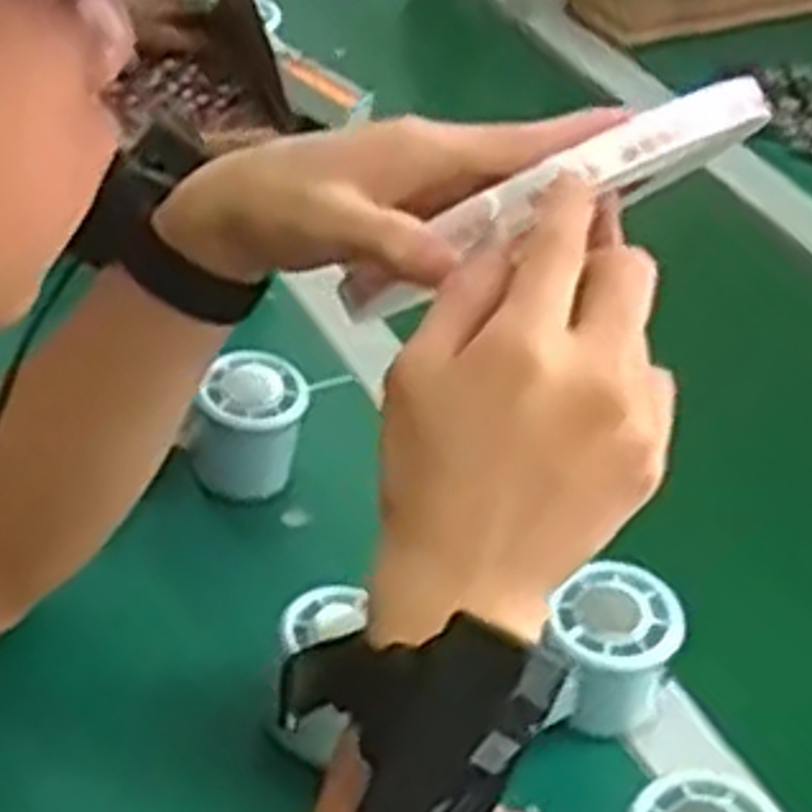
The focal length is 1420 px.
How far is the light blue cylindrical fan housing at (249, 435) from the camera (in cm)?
74.5
